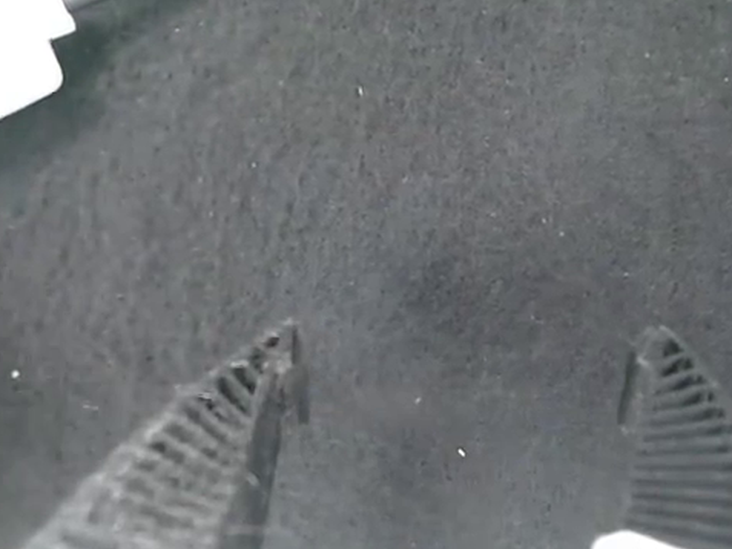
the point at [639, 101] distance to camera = 16.0 centimeters
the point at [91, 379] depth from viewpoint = 15.9 centimeters
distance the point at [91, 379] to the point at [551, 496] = 10.9 centimeters
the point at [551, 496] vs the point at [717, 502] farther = the point at [551, 496]
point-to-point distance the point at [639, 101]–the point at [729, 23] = 2.8 centimeters
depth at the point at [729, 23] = 16.0 centimeters
